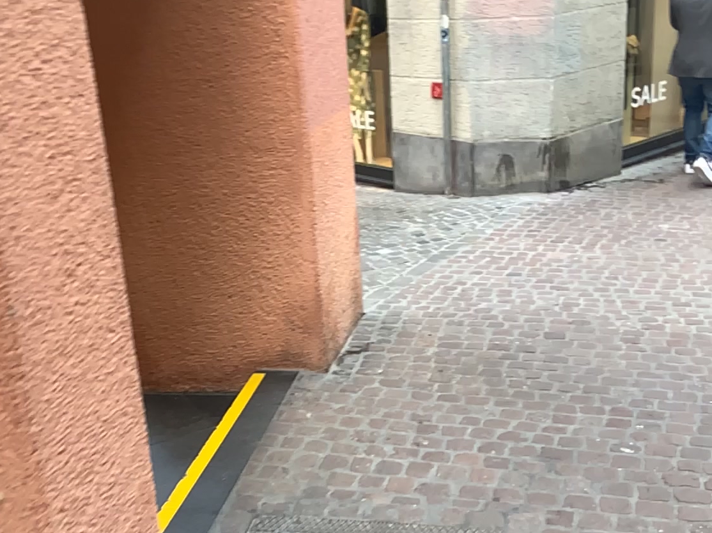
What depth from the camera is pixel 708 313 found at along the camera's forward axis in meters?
4.90

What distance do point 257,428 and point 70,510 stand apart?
1.91m

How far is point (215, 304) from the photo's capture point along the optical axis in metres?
4.30

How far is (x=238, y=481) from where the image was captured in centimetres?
329

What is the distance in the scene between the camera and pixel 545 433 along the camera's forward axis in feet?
11.8

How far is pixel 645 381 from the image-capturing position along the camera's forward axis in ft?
13.4

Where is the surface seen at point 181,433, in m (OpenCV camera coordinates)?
(-0.69, 0.66, 3.95)

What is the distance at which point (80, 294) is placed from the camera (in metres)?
1.86

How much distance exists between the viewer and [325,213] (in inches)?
167

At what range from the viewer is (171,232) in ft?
13.9

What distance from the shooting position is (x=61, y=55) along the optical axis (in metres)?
1.79

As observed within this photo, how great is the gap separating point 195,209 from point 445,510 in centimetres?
174

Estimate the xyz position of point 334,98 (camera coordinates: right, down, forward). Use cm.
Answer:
(-9, -71, 434)

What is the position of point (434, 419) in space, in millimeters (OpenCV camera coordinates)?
(291, 565, 3746)

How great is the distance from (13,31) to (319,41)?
2564 millimetres
